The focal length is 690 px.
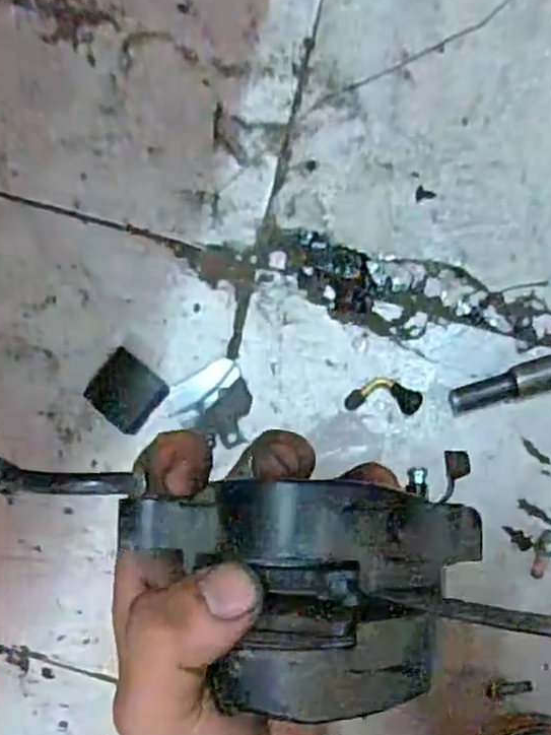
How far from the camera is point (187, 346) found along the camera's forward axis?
499 mm

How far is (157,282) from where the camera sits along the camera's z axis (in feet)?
1.681

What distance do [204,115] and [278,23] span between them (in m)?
0.070

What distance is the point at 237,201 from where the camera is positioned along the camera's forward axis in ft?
1.675

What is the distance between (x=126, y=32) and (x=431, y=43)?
0.195m

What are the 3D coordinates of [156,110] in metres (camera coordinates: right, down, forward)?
(-0.073, -0.152, 0.532)

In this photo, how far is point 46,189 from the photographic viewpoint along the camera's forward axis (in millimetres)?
537

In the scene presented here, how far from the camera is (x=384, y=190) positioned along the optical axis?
49.4 cm

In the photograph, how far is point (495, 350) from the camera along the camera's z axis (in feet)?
1.538

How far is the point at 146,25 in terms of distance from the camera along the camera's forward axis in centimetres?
53.8

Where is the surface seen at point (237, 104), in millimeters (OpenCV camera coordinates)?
(-20, -154, 522)

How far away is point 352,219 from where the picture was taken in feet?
1.620

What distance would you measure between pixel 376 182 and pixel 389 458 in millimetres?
174

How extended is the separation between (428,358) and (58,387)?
25.4 cm

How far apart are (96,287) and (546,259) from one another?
29.8 cm

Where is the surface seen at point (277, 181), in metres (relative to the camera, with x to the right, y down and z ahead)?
(0.005, -0.108, 0.508)

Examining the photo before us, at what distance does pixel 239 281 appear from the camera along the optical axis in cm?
50.1

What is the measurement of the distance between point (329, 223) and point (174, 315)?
11.8cm
